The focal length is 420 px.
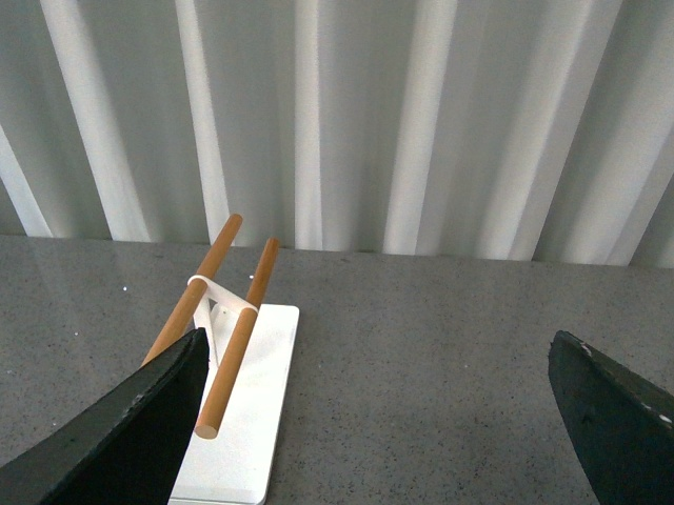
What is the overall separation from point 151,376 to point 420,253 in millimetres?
637

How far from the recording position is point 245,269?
0.630 metres

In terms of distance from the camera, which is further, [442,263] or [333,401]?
[442,263]

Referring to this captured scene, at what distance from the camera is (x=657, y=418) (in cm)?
7.0

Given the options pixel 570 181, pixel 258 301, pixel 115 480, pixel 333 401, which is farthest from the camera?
pixel 570 181

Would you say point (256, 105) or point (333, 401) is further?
point (256, 105)

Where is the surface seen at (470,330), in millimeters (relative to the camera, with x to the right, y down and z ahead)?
(169, 92, 534)

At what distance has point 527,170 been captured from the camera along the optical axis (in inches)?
23.53

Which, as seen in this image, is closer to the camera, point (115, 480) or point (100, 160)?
point (115, 480)

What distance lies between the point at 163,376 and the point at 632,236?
765 millimetres

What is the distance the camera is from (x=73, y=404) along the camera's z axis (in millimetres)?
415

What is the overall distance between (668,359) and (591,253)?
8.45 inches

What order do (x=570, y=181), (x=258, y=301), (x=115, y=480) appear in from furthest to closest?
1. (x=570, y=181)
2. (x=258, y=301)
3. (x=115, y=480)

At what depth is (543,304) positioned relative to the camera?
1.939ft

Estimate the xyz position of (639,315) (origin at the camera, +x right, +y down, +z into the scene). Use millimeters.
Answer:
(421, 78, 579)

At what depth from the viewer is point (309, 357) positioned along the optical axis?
48.1 centimetres

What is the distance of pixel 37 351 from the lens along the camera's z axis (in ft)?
1.553

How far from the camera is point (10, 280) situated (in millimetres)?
587

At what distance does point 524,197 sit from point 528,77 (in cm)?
16.5

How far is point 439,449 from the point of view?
389mm

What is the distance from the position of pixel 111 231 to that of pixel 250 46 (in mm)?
375

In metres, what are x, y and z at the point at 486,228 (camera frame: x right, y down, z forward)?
(0.243, -0.049, 0.685)

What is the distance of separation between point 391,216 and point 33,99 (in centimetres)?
54.1
